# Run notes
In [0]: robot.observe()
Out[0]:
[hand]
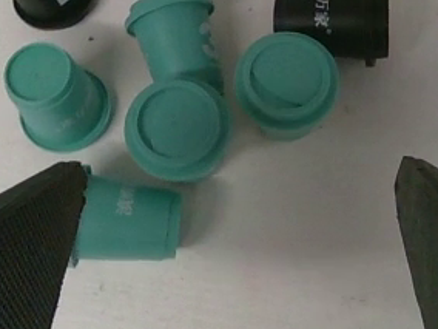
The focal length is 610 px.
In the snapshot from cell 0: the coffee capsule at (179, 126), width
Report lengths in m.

0.034 meters.

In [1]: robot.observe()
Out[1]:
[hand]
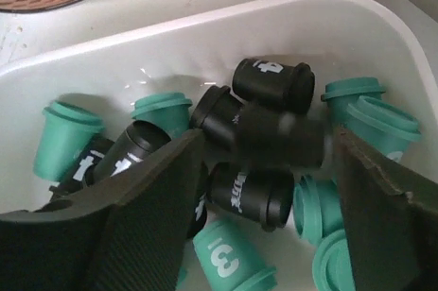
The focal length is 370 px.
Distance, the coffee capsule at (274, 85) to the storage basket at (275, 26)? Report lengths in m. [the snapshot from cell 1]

0.032 meters.

